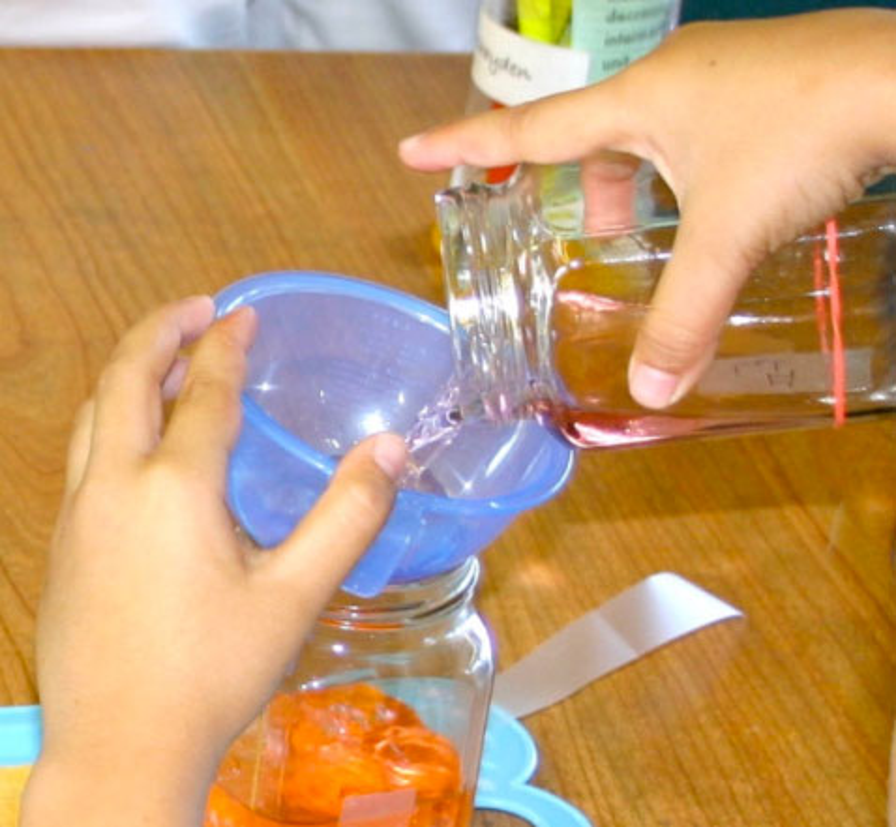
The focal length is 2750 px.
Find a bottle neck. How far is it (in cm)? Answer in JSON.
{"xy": [497, 295], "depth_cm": 75.7}
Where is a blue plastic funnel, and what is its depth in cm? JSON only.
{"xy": [357, 396], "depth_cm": 78.5}
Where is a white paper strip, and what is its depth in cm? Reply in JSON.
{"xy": [608, 640], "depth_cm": 83.9}
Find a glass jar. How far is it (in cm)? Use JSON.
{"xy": [370, 717], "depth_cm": 77.4}
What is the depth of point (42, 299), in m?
0.94
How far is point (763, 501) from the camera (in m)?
0.91
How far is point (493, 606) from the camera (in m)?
0.85
